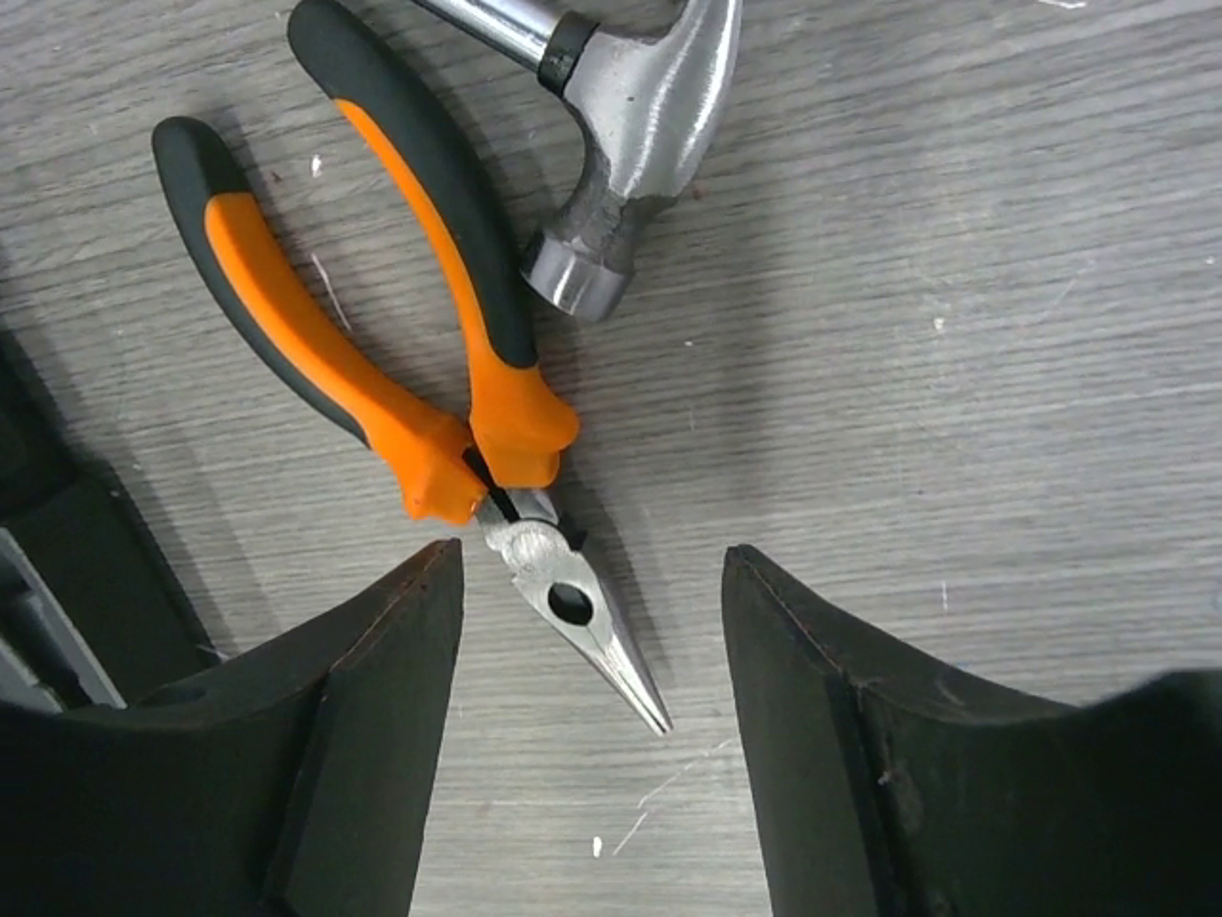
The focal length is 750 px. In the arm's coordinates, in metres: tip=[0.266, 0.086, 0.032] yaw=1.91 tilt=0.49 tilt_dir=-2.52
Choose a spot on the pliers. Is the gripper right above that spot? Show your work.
Pliers: pixel (485, 469)
Spot straight below the gripper: (606, 506)
Error right in the image: about -0.024 m
Error up in the image: about 0.013 m
Image right, in the arm's axes = (cos(yaw), sin(yaw)) = (cos(1.91), sin(1.91)) = (-0.333, 0.943)
Image up, in the arm's axes = (-sin(yaw), cos(yaw)) = (-0.943, -0.333)
Move = error right * image right + error up * image up = -0.024 * (-0.333, 0.943) + 0.013 * (-0.943, -0.333) = (-0.004, -0.027) m
Target = tip + move = (0.266, 0.086) + (-0.004, -0.027) = (0.262, 0.059) m
Distance to move = sqrt((-0.004)^2 + (-0.027)^2) = 0.027 m
Lined up (within 0.02 m)? 0.027 >= 0.02, so no
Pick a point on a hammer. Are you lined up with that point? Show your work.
Hammer: pixel (642, 94)
Spot straight below the gripper: (606, 506)
Error right in the image: about 0.008 m
Error up in the image: about 0.083 m
Image right, in the arm's axes = (cos(yaw), sin(yaw)) = (cos(1.91), sin(1.91)) = (-0.333, 0.943)
Image up, in the arm's axes = (-sin(yaw), cos(yaw)) = (-0.943, -0.333)
Move = error right * image right + error up * image up = 0.008 * (-0.333, 0.943) + 0.083 * (-0.943, -0.333) = (-0.081, -0.020) m
Target = tip + move = (0.266, 0.086) + (-0.081, -0.020) = (0.185, 0.066) m
Distance to move = sqrt((-0.081)^2 + (-0.020)^2) = 0.083 m
Lined up (within 0.02 m)? 0.083 >= 0.02, so no
